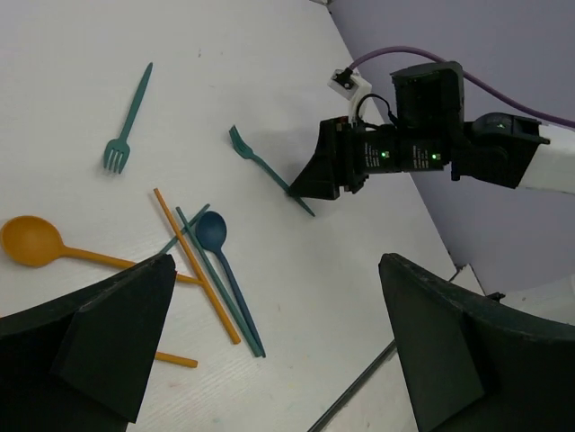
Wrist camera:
Depth of point [361, 190] from the viewer? I need it in m. No need to be exact. Answer: Its depth is about 0.65 m.
Depth of point [385, 182] from the viewer? I need it in m. No need to be exact. Answer: Its depth is about 0.71 m.
Depth of point [323, 247] from the viewer? I need it in m. No need to be exact. Answer: Its depth is about 0.52 m.
Depth of point [500, 163] from the viewer? I need it in m. No need to be exact. Answer: Its depth is about 0.36 m.
Depth of point [505, 71] from the viewer? I need it in m. No need to be exact. Answer: Its depth is about 0.70 m.
Depth of point [242, 415] from the viewer? I need it in m. No need to be exact. Answer: Its depth is about 0.35 m.
the depth at point [128, 89]? I need it in m. No need to be exact. Answer: Somewhere near 0.40 m.
What distance is there between point [361, 190] and point [323, 247]? I need it in m. No need to be exact. Answer: Around 0.17 m, point to point.
